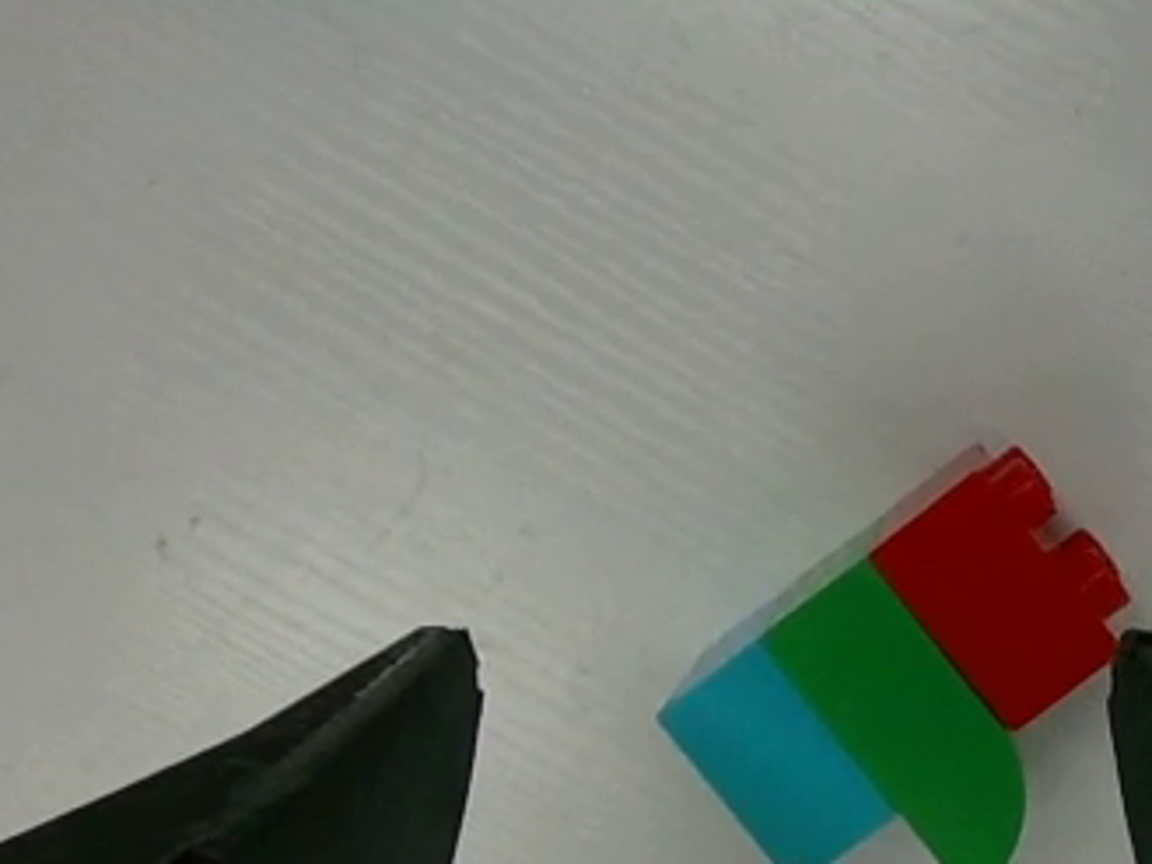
To fix the centring error on the red lego at <1020, 603>, should the camera be rotated right or left? right
When swapping the red lego at <1020, 603> and the teal-blue lego at <740, 718>, which object travels toward the left of the frame: the red lego at <1020, 603> or the teal-blue lego at <740, 718>? the red lego
